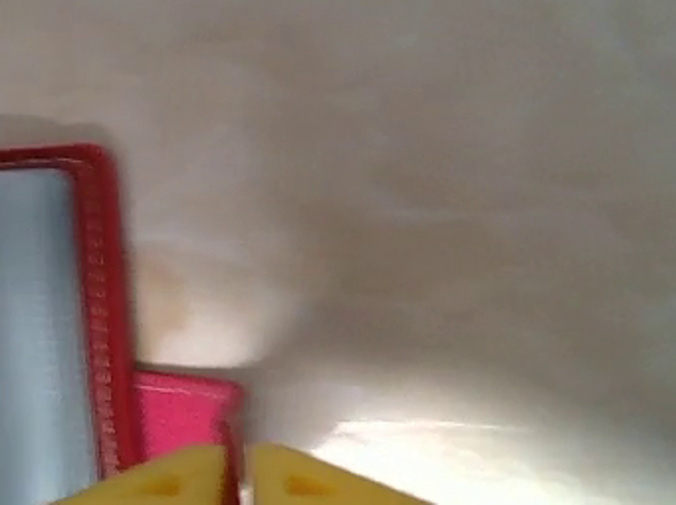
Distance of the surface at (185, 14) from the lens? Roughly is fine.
12 centimeters
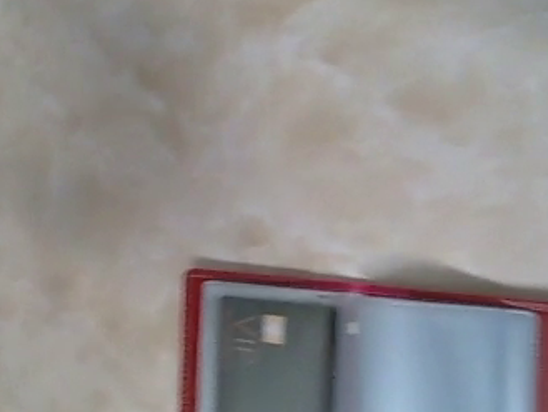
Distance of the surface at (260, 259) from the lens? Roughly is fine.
27 centimeters
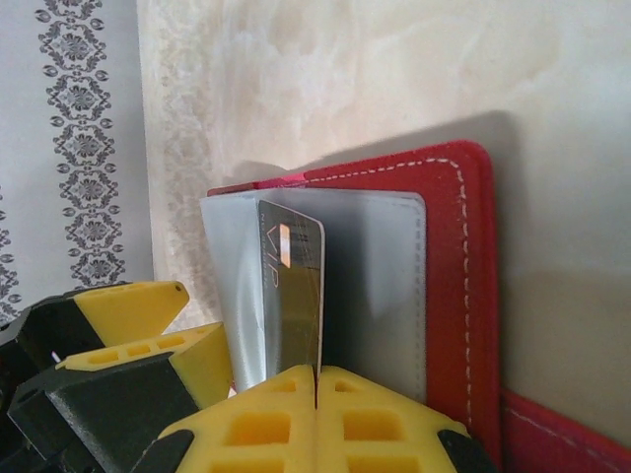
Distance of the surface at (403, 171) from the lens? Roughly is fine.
7 centimeters
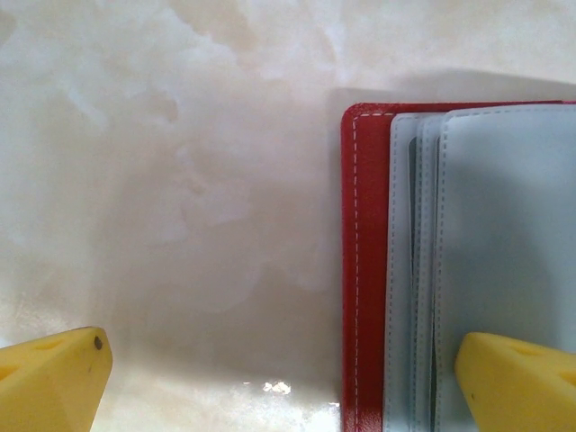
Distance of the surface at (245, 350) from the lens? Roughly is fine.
10 centimeters
